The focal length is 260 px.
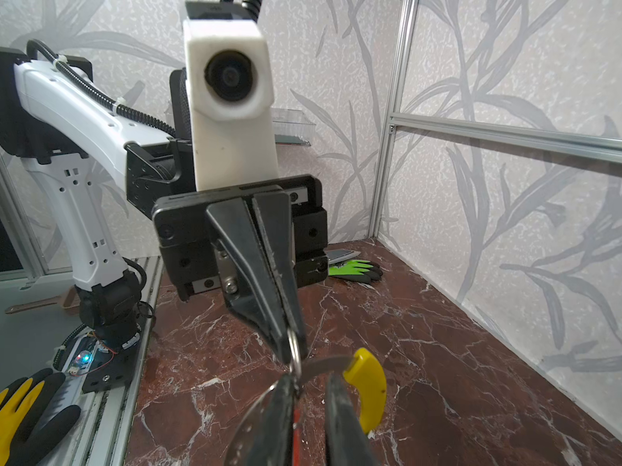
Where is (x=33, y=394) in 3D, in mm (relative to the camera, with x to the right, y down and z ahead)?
(-414, 225, 380)

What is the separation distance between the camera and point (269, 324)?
10.1 centimetres

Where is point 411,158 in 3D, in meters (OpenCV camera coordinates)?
(0.308, -0.214, 0.819)

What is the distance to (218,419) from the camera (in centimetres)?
40.1

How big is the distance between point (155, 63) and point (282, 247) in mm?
726

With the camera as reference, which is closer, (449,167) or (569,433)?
(569,433)

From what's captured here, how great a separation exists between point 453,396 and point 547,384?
0.630 ft

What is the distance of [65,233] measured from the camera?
0.38 m

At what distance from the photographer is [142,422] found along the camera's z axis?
1.281 feet

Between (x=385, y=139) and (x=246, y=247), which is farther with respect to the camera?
(x=385, y=139)

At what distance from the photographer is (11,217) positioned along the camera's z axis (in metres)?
0.61

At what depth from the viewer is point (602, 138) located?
405mm

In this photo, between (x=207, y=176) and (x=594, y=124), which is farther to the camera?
(x=594, y=124)

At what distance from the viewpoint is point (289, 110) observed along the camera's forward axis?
74.7 centimetres

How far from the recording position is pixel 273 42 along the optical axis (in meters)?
0.69

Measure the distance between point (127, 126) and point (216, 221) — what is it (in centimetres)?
22.0

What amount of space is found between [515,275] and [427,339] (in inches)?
9.11
